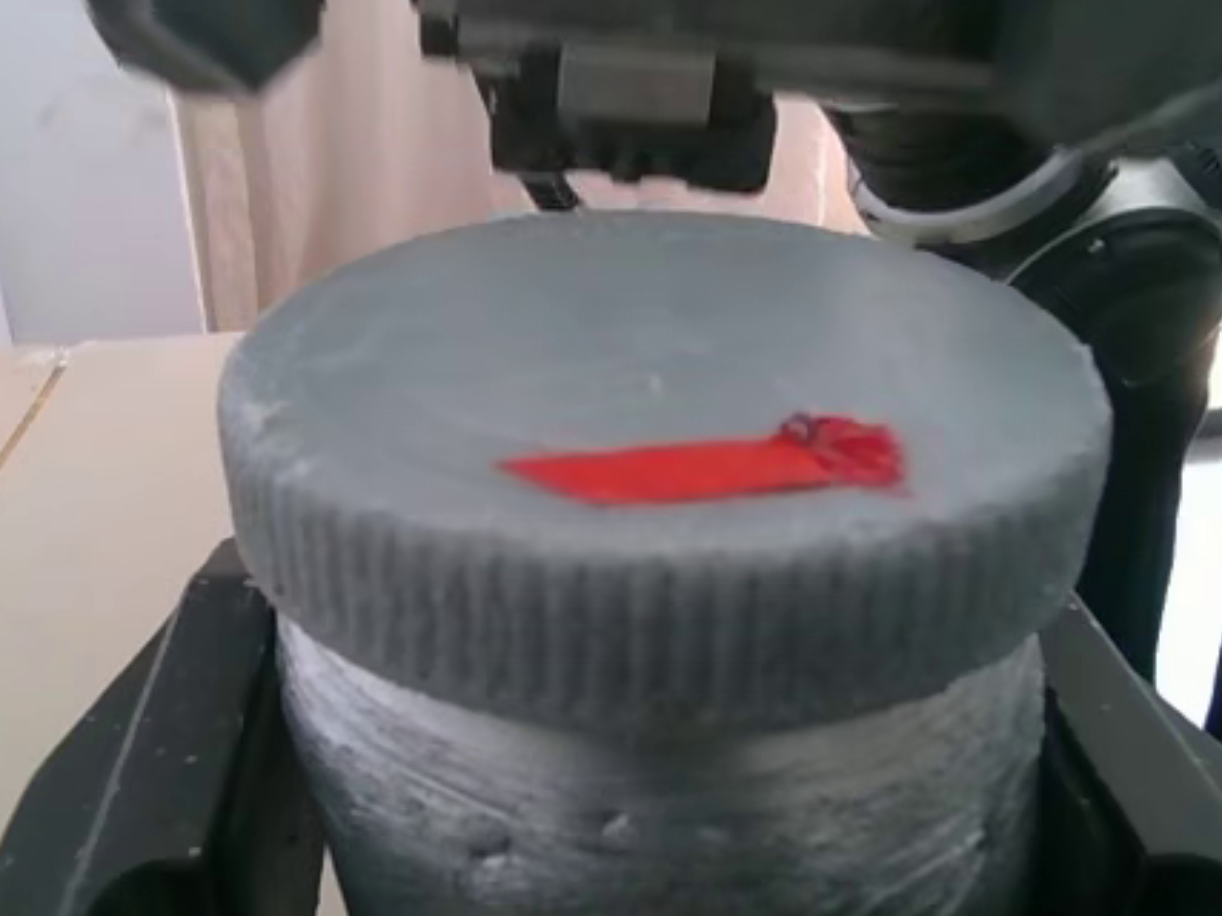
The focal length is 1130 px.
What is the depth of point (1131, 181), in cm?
26.8
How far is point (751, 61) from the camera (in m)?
0.120
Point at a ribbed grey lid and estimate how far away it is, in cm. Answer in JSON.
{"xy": [465, 353], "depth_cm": 6.6}
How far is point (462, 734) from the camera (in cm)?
5.8
